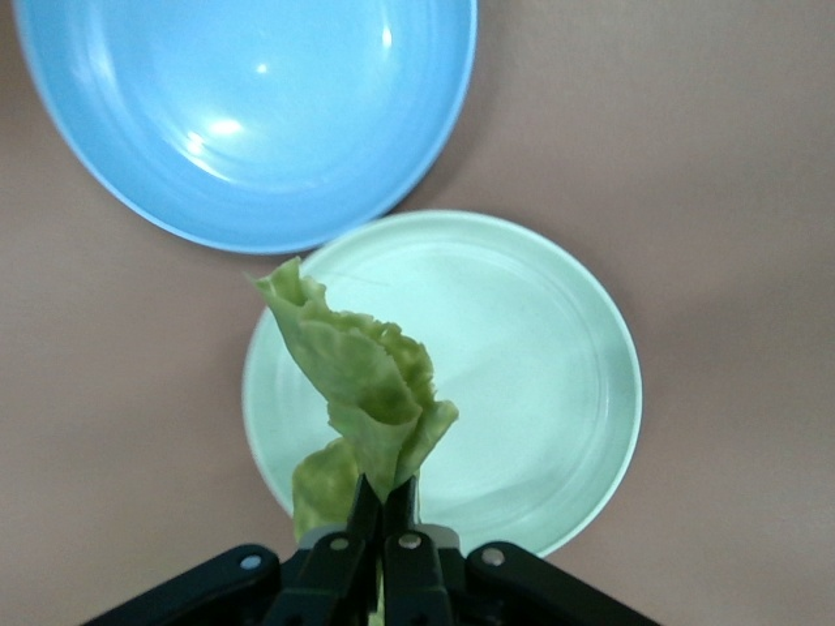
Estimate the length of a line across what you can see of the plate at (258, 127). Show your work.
Actual size ≈ 18.4 cm
Edges: (58, 127), (452, 127)
Size in pixels = 452 - 58 = 394 px
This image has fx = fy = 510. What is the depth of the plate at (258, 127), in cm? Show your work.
Distance from the camera = focal length · actual size / size in pixels = 510 · 18.4 / 394 = 23.8 cm
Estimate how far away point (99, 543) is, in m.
0.327
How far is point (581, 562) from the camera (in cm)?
31.2
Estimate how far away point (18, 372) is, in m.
0.301
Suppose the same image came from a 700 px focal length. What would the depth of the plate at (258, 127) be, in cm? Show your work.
Distance from the camera = focal length · actual size / size in pixels = 700 · 18.4 / 394 = 32.7 cm
